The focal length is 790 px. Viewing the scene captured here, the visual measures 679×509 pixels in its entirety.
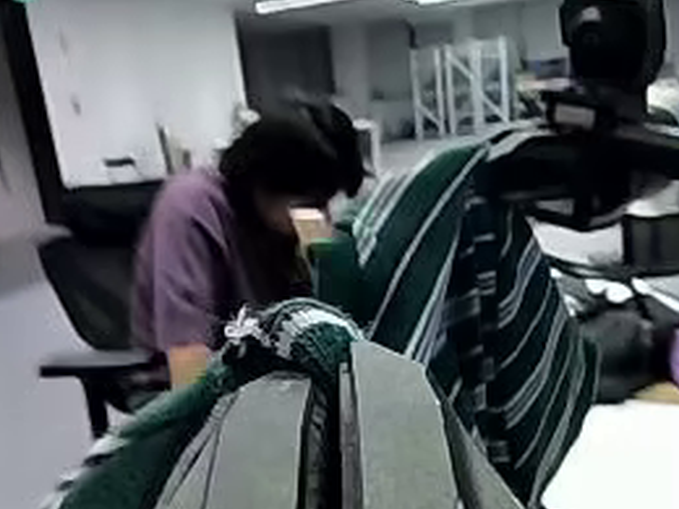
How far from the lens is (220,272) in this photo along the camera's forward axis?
3.866 feet

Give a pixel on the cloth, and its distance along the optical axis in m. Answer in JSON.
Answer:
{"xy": [288, 348], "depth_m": 0.097}

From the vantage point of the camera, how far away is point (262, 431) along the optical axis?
0.075 metres

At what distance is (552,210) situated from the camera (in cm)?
39.6

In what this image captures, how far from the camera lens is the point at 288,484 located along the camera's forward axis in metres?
0.068

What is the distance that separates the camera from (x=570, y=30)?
414 millimetres

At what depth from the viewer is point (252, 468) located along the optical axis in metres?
0.070

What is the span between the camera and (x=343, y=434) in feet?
0.253
